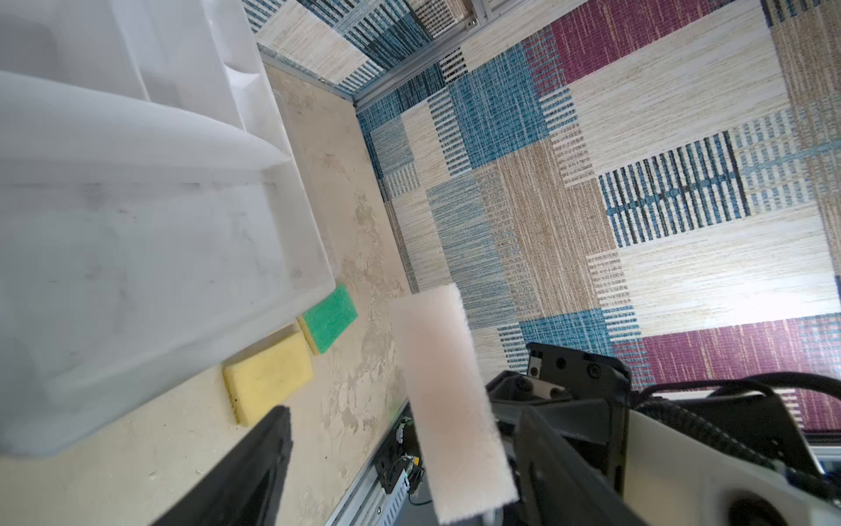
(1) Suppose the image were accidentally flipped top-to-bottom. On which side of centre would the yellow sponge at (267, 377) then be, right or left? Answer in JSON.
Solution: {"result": "left"}
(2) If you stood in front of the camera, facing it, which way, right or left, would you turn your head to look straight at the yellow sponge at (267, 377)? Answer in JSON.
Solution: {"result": "right"}
